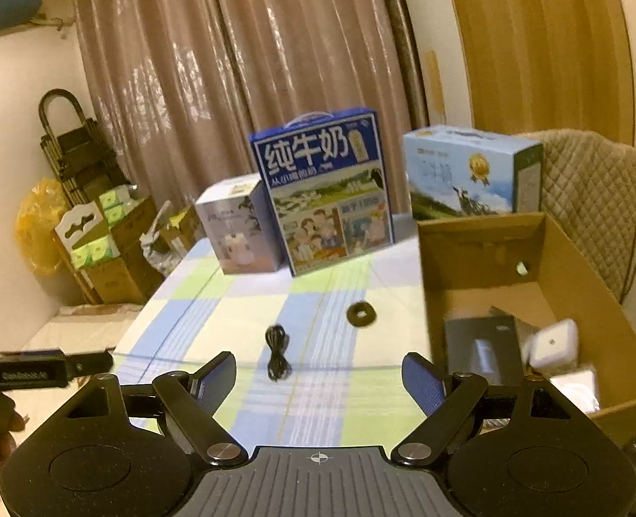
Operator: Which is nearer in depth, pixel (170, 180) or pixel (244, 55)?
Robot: pixel (244, 55)
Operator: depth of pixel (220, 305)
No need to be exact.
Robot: 2 ft
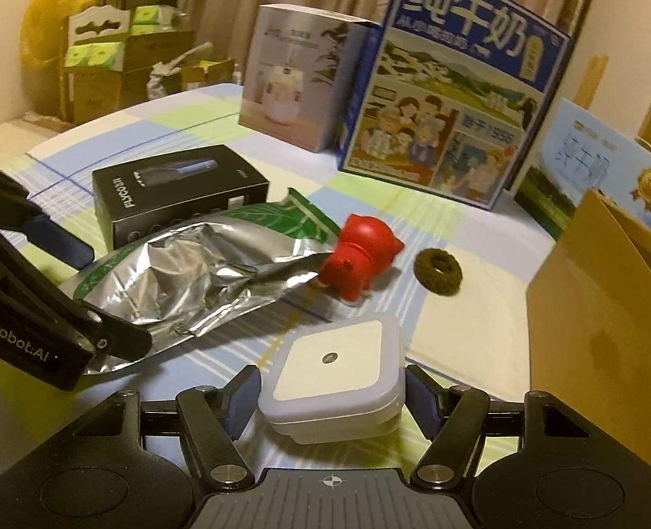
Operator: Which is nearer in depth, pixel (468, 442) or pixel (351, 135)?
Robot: pixel (468, 442)
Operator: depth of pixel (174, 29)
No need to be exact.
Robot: 3 ft
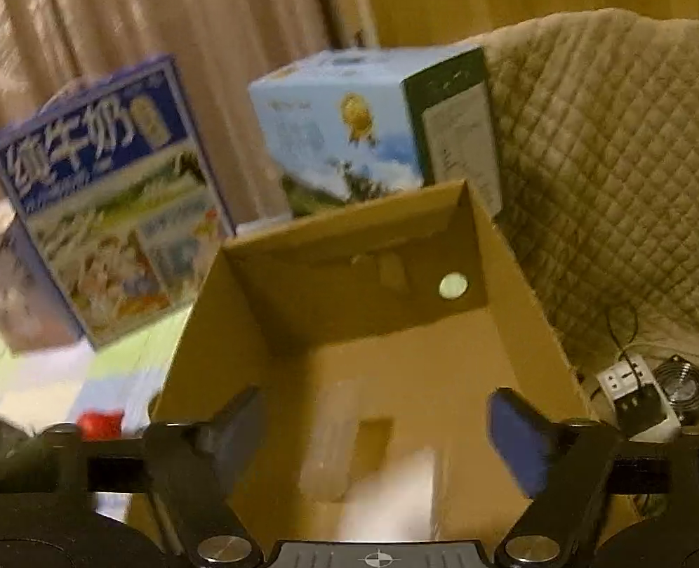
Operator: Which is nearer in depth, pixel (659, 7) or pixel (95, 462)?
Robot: pixel (95, 462)
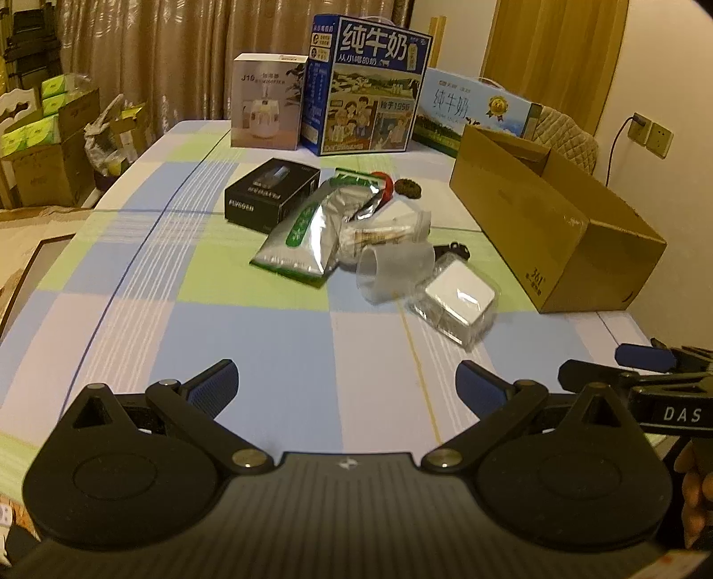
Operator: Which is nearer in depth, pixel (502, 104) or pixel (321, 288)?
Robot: pixel (321, 288)
